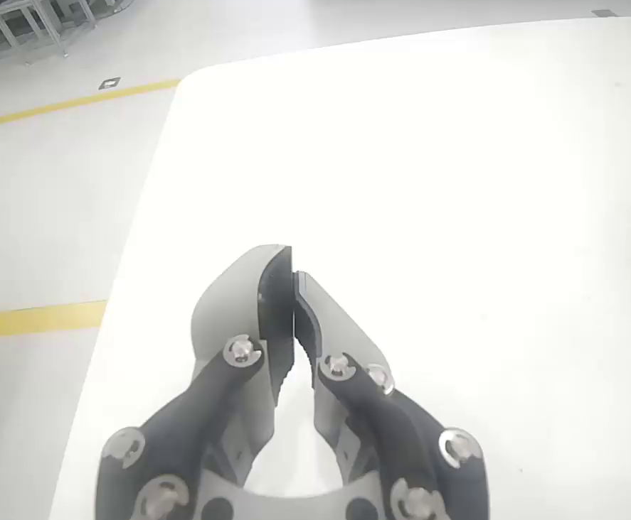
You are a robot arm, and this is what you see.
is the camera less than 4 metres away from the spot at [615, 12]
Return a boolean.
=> true
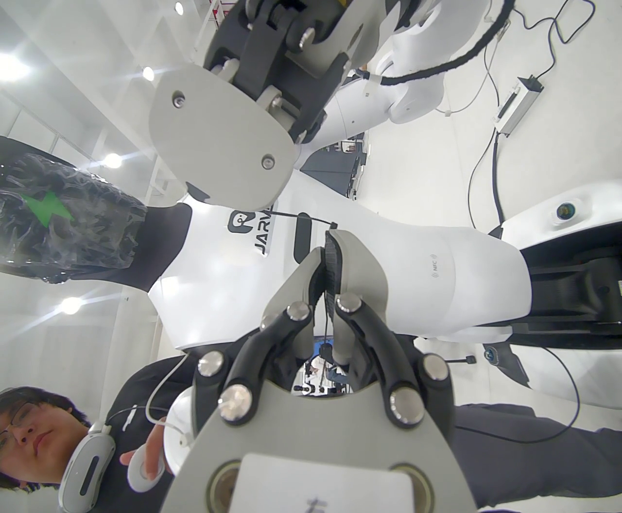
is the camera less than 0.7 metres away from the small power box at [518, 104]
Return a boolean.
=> false
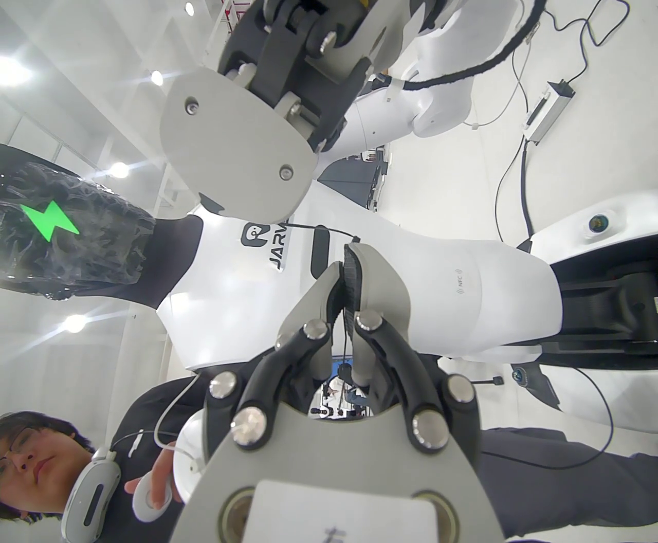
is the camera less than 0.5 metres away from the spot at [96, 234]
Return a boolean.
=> true
